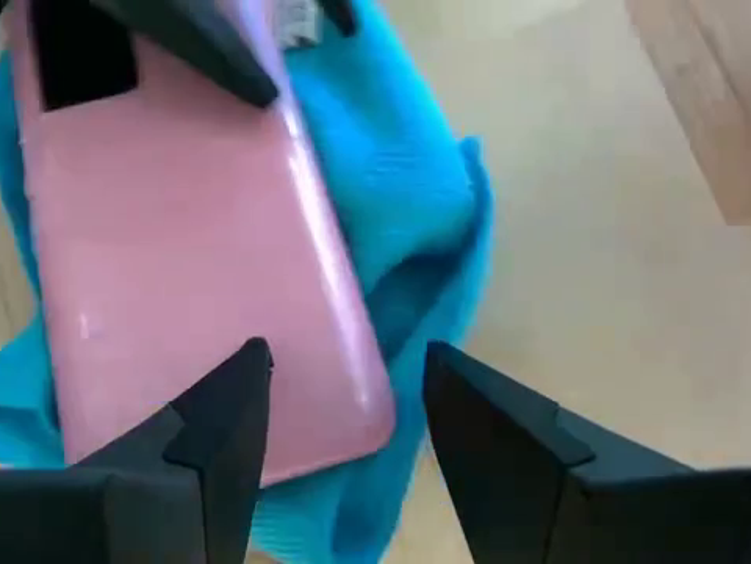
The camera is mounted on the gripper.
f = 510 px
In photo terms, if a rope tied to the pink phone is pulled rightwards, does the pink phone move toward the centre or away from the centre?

toward the centre

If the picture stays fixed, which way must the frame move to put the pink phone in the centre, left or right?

left

